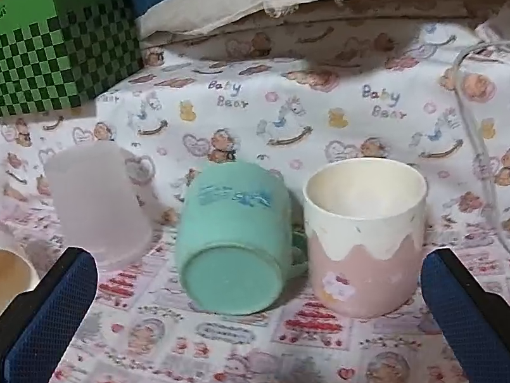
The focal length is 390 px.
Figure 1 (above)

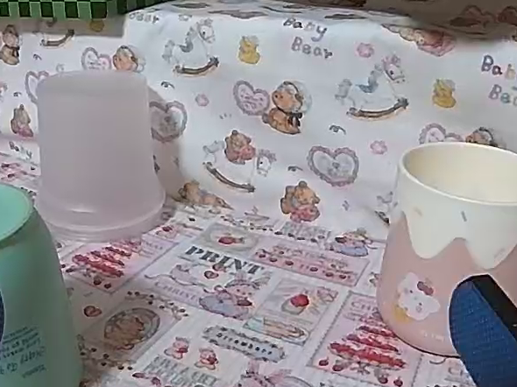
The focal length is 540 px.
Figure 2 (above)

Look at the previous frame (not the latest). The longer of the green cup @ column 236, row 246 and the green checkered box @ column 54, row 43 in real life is the green checkered box.
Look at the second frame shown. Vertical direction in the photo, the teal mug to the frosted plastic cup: up.
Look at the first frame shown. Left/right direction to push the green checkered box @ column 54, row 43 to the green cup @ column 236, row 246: right.
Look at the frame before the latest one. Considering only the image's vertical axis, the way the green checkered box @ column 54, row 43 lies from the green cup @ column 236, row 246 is up.
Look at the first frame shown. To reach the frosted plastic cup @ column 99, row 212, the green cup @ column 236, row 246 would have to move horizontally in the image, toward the left.
